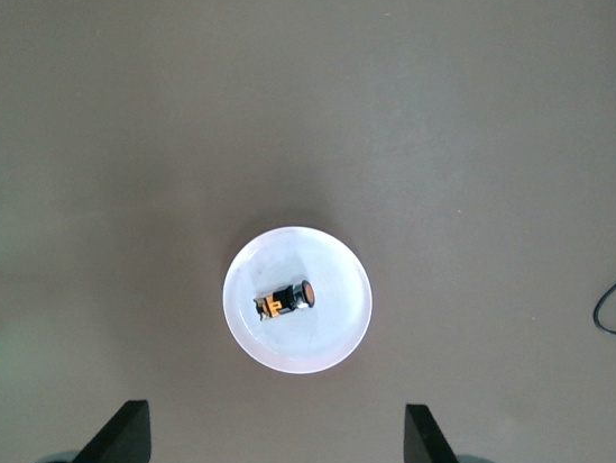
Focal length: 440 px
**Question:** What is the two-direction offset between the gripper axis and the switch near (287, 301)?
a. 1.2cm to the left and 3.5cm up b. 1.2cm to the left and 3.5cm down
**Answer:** b

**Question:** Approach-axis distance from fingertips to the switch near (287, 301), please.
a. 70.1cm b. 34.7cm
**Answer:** b

